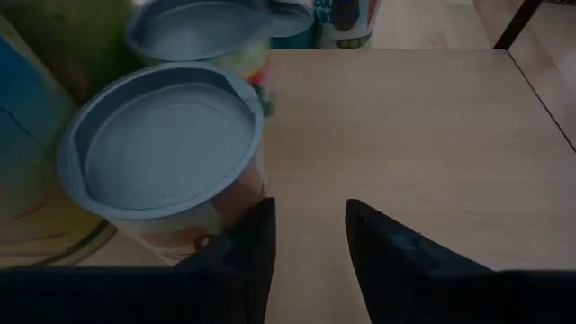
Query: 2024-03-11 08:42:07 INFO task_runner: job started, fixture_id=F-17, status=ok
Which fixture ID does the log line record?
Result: The log line records fixture ID F-17.
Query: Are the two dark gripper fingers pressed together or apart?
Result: The gripper fingers are apart, with a gap between them.
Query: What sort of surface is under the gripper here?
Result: A pale, wood-look surface
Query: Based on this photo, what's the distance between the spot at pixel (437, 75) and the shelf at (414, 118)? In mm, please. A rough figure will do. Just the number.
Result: 47
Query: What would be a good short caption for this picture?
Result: Gripper beside lidded containers
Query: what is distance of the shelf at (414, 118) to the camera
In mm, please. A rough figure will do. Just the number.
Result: 175
